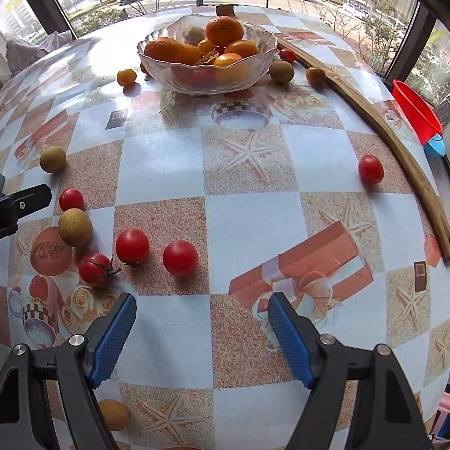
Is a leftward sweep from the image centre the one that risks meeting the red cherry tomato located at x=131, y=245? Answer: yes
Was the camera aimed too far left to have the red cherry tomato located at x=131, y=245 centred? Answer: no
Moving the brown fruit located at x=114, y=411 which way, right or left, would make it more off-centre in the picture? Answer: left
